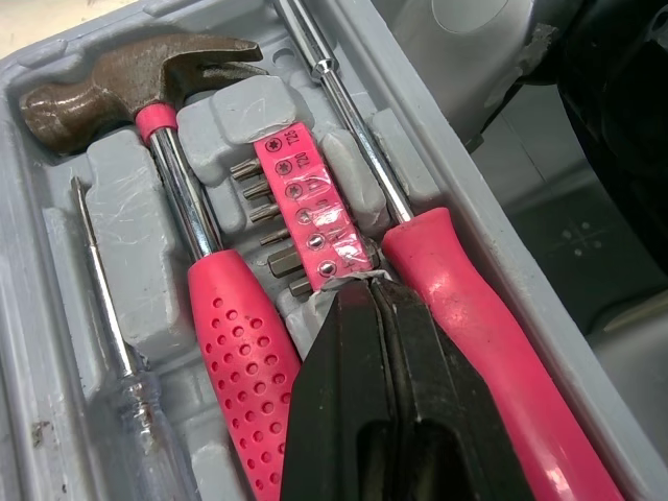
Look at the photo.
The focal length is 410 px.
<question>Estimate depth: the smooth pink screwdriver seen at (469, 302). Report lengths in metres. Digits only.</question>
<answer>0.094</answer>
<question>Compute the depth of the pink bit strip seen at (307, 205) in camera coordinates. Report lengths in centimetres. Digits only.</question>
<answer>10.7</answer>
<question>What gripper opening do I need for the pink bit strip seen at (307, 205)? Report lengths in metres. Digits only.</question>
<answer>0.016</answer>
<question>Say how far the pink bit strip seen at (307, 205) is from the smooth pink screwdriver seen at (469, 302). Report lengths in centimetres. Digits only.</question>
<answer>4.7</answer>
